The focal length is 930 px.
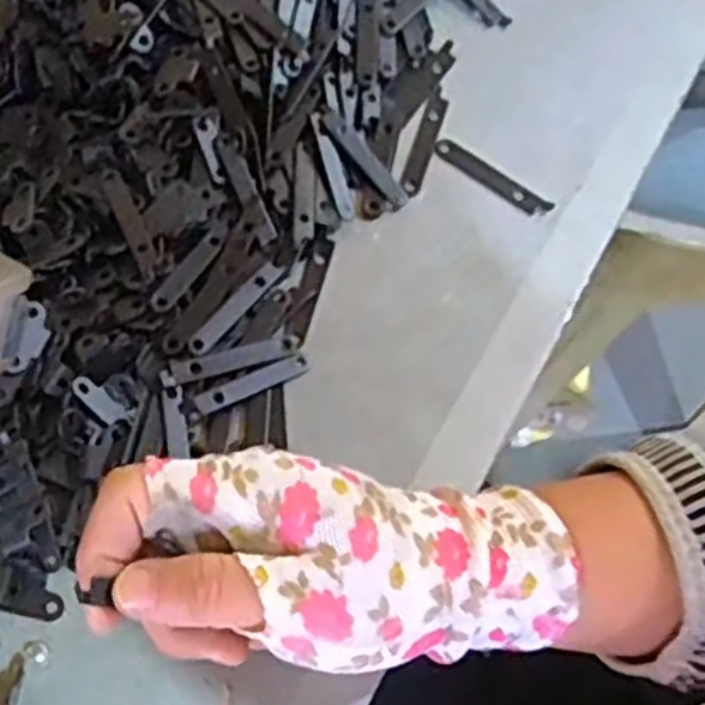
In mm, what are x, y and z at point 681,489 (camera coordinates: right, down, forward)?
(103, 46, 314)

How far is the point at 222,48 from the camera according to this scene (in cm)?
40.1

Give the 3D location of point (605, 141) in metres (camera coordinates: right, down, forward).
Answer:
(0.101, -0.084, 0.418)

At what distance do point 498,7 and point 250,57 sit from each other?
0.388 ft

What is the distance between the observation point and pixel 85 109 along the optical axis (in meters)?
0.382

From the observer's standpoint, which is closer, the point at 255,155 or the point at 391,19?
the point at 255,155

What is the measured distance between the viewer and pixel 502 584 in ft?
0.942

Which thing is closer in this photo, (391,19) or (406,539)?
(406,539)

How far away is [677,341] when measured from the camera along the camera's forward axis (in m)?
1.283

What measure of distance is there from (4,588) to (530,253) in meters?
0.243

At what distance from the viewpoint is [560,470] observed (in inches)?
47.52

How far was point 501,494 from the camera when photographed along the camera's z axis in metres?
0.312

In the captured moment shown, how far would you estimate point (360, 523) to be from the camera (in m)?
0.265

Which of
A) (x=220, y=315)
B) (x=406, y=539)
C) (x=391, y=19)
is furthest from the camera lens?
(x=391, y=19)

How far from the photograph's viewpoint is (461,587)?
0.915 feet

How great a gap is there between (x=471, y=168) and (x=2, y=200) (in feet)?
0.635

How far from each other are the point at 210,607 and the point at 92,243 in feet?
0.556

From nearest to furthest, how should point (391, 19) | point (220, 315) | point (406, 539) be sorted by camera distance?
1. point (406, 539)
2. point (220, 315)
3. point (391, 19)

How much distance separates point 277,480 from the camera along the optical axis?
0.268 metres

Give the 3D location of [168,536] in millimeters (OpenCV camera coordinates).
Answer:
(-55, 55, 266)

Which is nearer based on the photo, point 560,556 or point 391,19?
point 560,556

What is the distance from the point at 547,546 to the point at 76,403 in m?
0.169

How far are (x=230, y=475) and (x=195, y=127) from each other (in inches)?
6.94
